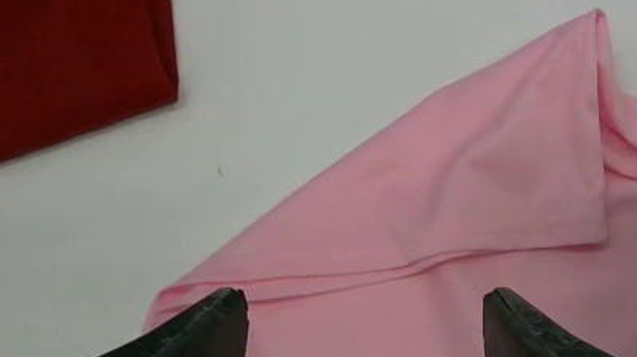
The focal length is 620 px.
- distance camera the red cloth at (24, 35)
- 42.5 cm
- How far to go forward till I'm level with the pink t-shirt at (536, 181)?
- 17.1 cm
- how far is the red cloth off the gripper centerline, left or right?
- Left: 24.4 cm
